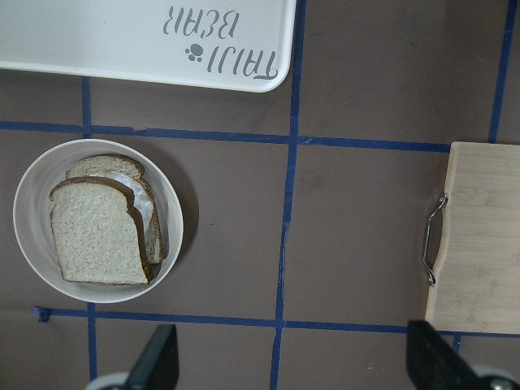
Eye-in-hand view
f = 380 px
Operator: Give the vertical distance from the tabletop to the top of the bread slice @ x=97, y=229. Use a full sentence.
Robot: Measured up from the tabletop, the highest point of the bread slice @ x=97, y=229 is at 5.9 cm.
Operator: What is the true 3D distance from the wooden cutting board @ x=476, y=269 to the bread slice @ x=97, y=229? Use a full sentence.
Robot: From the wooden cutting board @ x=476, y=269 to the bread slice @ x=97, y=229 it is 45.1 cm.
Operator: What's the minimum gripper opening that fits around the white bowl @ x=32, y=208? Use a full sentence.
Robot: The physical width of the white bowl @ x=32, y=208 comes out to 19.9 cm.
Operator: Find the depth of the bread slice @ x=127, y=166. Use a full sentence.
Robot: The bread slice @ x=127, y=166 lies at roughly 43.4 cm from the camera.
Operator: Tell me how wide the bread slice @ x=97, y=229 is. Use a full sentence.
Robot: The bread slice @ x=97, y=229 is roughly 10.5 cm across.
